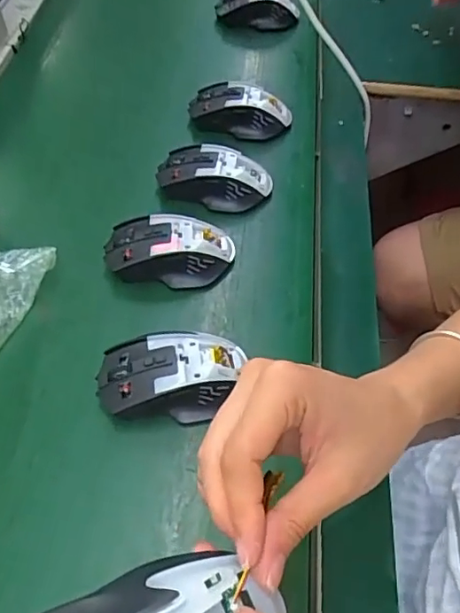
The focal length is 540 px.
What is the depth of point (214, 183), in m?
0.534
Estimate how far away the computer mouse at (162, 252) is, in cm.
49.6
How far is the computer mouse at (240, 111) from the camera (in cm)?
62.5
